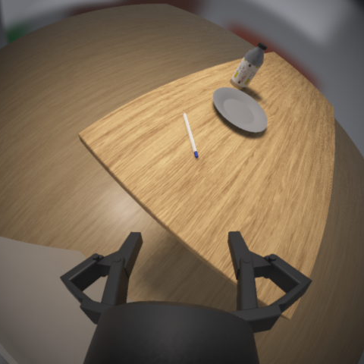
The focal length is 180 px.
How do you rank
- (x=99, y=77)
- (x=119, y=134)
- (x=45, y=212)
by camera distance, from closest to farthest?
(x=119, y=134)
(x=45, y=212)
(x=99, y=77)

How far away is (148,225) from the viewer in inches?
43.18

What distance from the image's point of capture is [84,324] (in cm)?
30.2

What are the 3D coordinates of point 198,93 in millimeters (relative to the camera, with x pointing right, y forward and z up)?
(45, 460, 252)

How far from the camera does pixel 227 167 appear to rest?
1.245 ft

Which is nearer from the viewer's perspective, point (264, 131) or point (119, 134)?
point (119, 134)

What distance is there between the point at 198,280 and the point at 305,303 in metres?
1.140

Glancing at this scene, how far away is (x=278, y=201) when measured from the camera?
38.0cm

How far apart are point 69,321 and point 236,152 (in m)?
0.576

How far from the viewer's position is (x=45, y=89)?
1.296 metres

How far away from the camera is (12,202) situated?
0.871 m

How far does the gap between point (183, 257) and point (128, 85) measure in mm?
1632

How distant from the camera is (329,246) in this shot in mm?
1409

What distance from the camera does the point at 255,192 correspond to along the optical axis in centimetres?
37.2

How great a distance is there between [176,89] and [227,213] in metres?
0.354

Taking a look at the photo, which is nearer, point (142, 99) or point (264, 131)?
point (142, 99)

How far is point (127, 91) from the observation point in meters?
1.512

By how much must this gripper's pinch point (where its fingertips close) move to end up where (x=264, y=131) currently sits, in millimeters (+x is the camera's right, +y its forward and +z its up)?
(240, 352, 189)

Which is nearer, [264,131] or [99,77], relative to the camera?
[264,131]

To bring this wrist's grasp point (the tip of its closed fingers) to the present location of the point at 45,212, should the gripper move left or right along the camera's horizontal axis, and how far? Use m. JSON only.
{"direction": "left", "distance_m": 0.919}

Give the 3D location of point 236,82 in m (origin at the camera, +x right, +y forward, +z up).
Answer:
(0.179, 0.510, 0.336)

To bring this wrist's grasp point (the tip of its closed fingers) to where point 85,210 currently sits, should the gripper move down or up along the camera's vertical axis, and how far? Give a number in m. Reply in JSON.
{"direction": "down", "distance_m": 0.143}

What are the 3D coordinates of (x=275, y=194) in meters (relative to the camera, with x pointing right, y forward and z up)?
(0.226, 0.386, -0.031)

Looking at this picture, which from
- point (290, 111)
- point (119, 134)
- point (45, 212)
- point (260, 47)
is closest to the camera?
point (119, 134)

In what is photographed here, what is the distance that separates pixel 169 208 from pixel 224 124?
0.863 feet

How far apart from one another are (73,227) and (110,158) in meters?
0.914

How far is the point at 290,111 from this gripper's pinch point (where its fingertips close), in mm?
716
